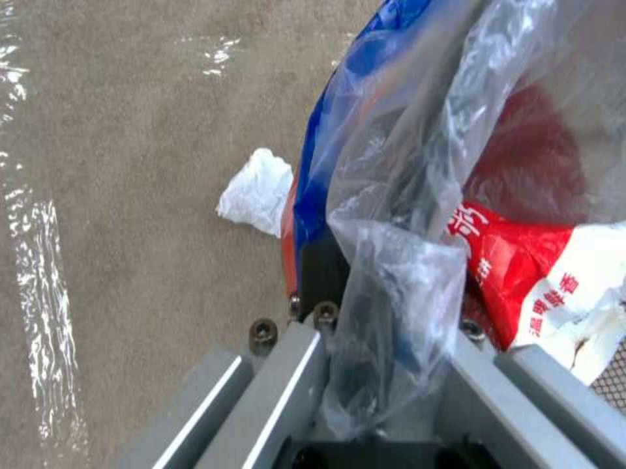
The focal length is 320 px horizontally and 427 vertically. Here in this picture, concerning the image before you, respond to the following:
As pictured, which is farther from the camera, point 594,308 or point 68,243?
point 68,243

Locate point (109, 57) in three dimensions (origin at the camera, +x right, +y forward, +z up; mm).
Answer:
(-255, 398, 167)

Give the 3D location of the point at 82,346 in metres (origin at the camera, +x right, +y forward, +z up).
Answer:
(-0.265, 0.365, -0.097)

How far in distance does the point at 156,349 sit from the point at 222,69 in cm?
29.2

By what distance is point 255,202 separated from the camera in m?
0.42

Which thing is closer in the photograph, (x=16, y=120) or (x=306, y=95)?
(x=16, y=120)

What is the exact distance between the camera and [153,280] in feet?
1.30

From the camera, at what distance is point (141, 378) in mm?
383

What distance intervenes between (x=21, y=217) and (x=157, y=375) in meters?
0.20

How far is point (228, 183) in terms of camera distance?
0.43 meters

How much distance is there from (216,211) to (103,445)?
0.24 m

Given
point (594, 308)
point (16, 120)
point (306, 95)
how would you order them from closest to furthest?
point (594, 308) < point (16, 120) < point (306, 95)

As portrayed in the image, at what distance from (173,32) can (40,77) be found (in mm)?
159

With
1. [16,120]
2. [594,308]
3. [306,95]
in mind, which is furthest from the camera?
[306,95]

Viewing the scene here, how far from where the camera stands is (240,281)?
1.416ft

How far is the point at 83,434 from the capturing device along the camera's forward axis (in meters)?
0.36

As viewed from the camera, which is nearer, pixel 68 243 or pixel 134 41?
pixel 68 243

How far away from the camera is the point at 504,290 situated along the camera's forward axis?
0.14 metres

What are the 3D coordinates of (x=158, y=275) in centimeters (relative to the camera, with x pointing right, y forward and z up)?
(-19.2, 39.8, -3.9)

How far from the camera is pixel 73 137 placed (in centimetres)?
37.9

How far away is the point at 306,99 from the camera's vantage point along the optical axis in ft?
1.59

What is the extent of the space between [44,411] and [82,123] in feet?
0.82

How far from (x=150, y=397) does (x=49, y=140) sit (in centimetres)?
25.8
